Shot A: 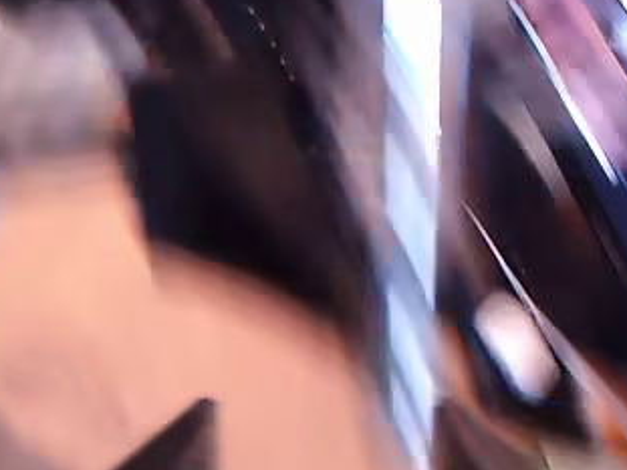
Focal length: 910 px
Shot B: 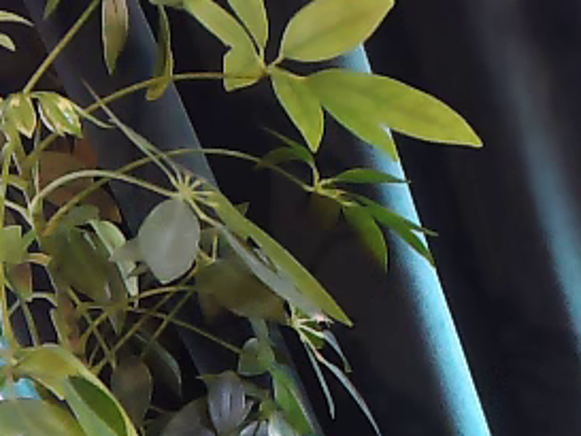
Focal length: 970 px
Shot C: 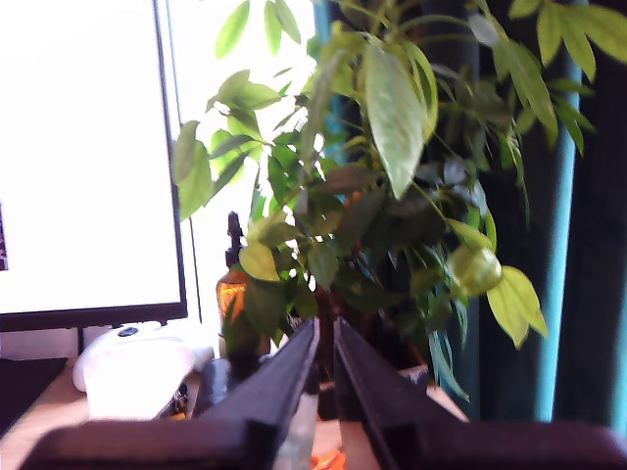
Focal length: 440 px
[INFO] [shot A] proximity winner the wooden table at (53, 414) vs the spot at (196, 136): the spot at (196, 136)
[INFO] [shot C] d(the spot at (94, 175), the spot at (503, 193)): 460 mm
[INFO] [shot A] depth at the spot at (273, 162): 203 mm
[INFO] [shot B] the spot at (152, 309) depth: 569 mm
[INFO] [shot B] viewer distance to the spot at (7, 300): 566 mm
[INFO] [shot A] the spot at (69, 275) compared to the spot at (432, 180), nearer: the spot at (432, 180)
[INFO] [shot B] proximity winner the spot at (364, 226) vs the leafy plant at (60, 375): the leafy plant at (60, 375)
